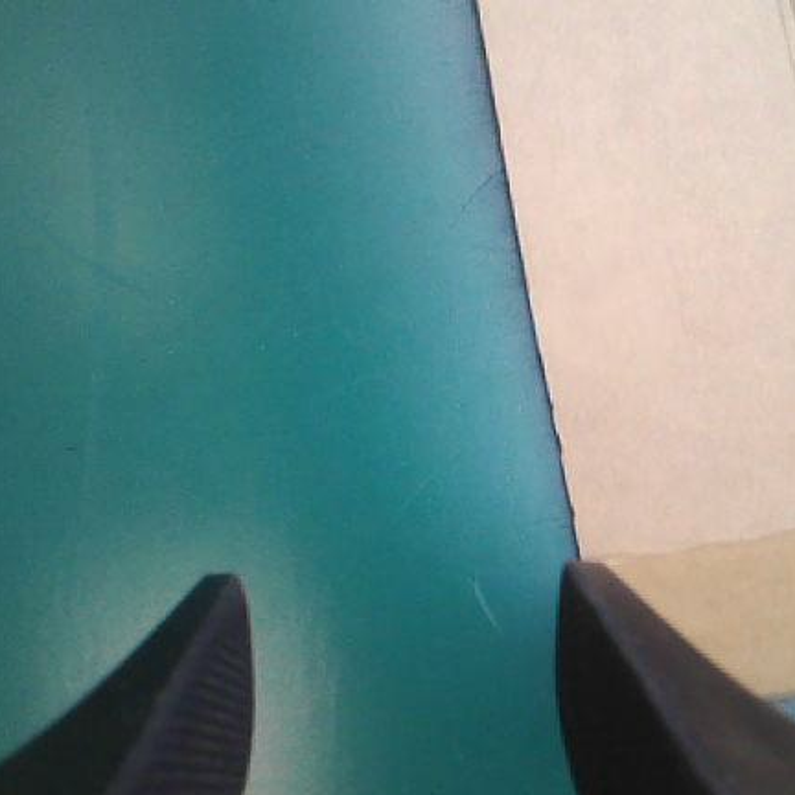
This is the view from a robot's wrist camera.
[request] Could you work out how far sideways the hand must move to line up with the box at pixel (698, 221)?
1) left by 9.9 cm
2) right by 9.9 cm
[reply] 2
